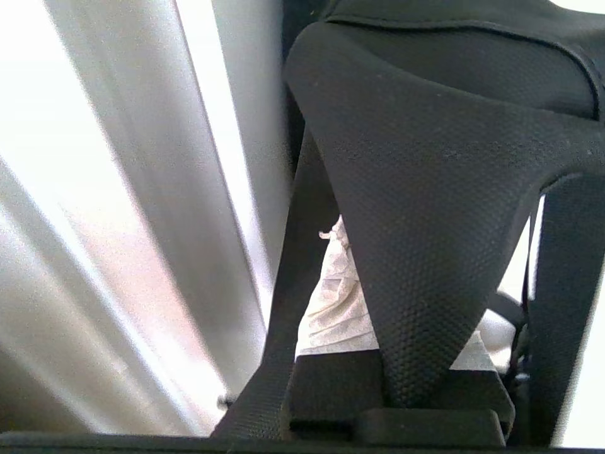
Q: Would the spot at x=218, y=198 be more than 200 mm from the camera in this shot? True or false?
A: True.
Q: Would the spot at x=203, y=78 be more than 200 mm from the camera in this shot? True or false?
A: True.
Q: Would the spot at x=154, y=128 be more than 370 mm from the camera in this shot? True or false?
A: False.
